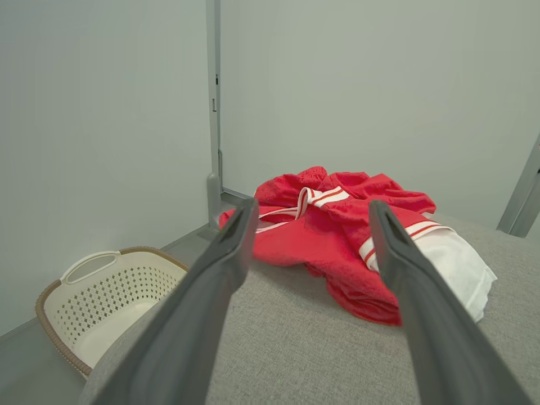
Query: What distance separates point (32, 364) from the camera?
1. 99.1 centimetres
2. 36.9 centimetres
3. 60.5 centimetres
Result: 3.
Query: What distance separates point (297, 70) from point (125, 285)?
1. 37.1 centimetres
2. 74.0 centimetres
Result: 2.
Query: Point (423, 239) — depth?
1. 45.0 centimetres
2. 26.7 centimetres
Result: 2.
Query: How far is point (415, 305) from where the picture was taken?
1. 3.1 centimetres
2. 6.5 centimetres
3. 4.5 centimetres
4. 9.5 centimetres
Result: 2.
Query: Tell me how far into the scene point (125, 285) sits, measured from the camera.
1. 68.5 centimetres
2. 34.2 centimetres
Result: 1.
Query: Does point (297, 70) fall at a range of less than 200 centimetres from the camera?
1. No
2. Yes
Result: 2.
